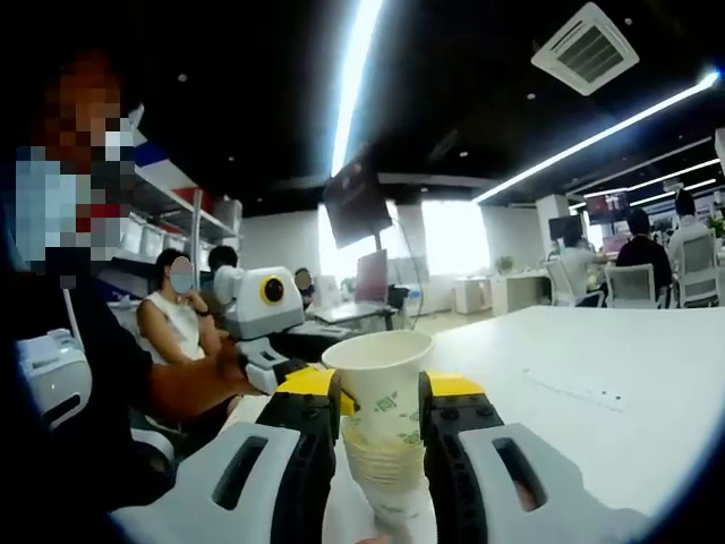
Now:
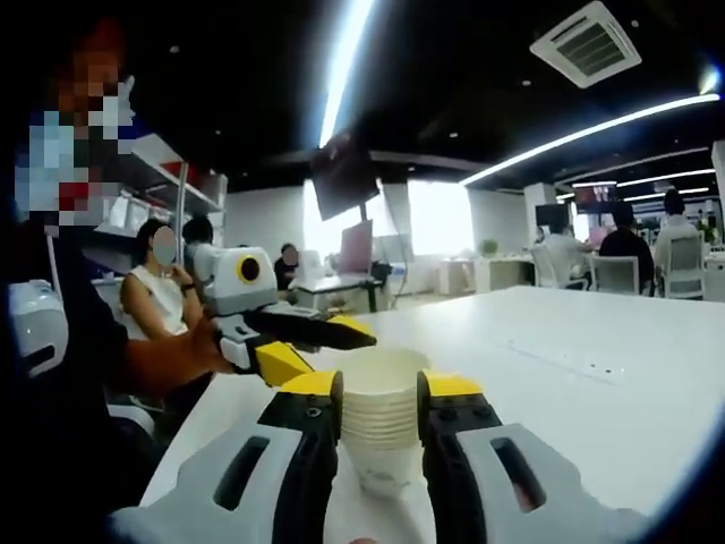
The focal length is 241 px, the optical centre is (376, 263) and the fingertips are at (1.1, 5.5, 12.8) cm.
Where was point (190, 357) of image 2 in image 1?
[214, 382]
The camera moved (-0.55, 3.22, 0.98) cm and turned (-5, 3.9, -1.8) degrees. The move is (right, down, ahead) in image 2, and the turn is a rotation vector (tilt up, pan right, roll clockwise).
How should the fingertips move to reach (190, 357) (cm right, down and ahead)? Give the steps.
Same point in image 1: (214, 382)
Lens distortion: too large to triangulate
Estimated depth ≈ 21.6 cm
Right of the camera ≈ -23.1 cm
Down from the camera ≈ 11.7 cm
From the fingertips = (right, down, depth) - fingertips = (-23.1, 11.7, 21.6) - (1.1, 5.5, 12.8) = (-24.2, 6.2, 8.8) cm
Between the fingers? no
